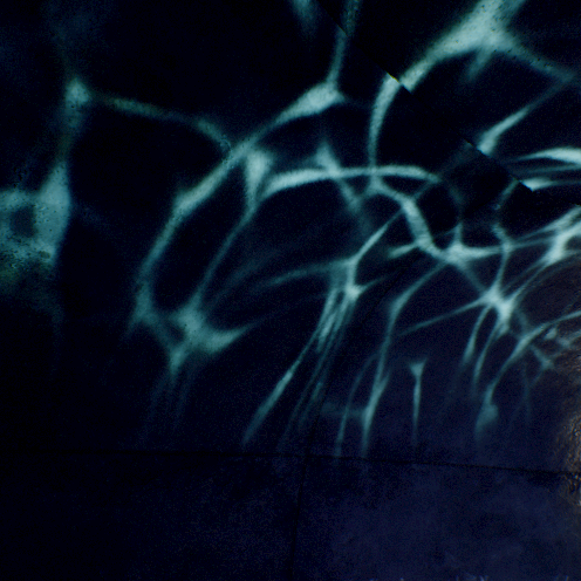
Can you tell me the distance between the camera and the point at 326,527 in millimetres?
2839

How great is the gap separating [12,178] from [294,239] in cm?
130

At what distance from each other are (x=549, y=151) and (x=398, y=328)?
1483 mm

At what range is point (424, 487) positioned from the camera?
3.17 m

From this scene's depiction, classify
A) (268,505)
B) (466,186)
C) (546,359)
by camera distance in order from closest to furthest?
1. (466,186)
2. (268,505)
3. (546,359)

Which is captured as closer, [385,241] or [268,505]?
[385,241]

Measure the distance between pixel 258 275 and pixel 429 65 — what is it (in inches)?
51.1

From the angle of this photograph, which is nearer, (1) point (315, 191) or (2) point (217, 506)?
(1) point (315, 191)

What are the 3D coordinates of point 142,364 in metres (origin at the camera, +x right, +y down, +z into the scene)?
(-0.84, 0.42, 2.10)

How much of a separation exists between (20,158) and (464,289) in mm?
2674

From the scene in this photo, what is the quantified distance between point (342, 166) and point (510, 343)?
2.27 m

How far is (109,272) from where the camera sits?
1.81 meters

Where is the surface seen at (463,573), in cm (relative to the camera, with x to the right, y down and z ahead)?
(144, 236, 316)

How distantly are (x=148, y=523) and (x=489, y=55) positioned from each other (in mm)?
2783

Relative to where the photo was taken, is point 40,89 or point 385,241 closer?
point 40,89

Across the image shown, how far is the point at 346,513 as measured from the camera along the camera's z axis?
2.91m

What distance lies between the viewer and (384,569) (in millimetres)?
2934

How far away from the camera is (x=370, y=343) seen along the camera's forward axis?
282 cm

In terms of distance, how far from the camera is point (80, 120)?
1392mm

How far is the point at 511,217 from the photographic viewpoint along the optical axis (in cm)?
228

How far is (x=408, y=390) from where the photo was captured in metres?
3.06

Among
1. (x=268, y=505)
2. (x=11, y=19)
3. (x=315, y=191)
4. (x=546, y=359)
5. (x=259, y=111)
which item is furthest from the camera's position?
(x=546, y=359)

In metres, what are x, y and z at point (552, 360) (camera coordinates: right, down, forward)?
(2.25, 0.60, 3.27)
